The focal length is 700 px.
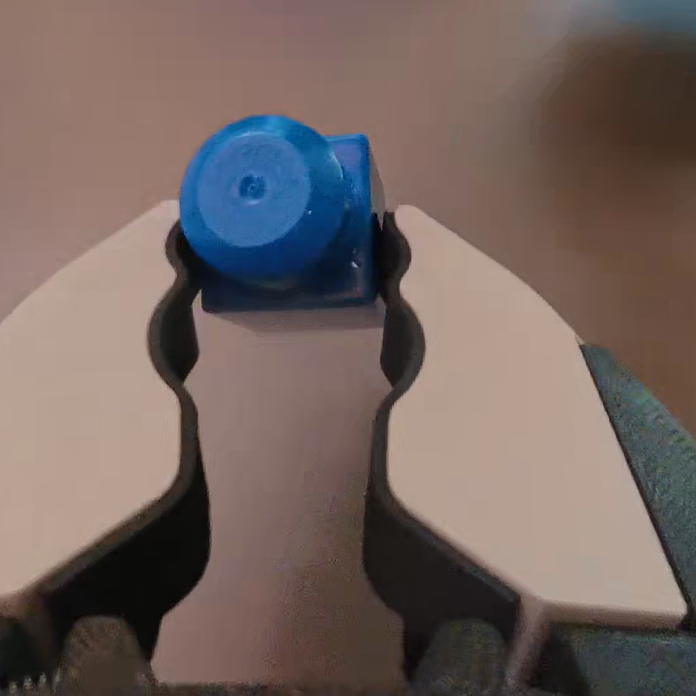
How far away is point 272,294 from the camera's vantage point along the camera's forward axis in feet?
0.391

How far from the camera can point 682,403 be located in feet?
0.708

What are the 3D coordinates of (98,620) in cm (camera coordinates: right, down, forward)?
(-2.2, 2.3, 6.1)

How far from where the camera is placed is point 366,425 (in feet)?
0.684

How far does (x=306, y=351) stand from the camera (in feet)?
0.711

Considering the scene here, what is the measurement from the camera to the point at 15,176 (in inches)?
9.38

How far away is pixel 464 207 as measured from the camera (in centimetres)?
24.1

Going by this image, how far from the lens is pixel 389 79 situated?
0.264 m

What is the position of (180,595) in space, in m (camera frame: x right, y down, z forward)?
(-0.019, 0.026, 0.078)

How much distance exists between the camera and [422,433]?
82 mm

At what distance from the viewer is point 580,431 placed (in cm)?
8.4
